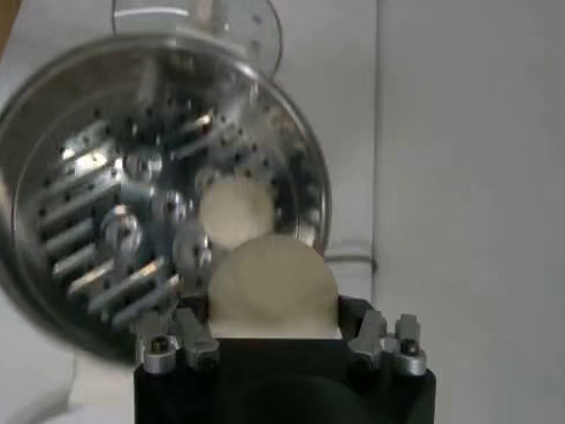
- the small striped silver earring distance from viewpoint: small striped silver earring not found
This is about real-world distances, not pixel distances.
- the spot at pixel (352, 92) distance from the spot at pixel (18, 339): 0.64 meters
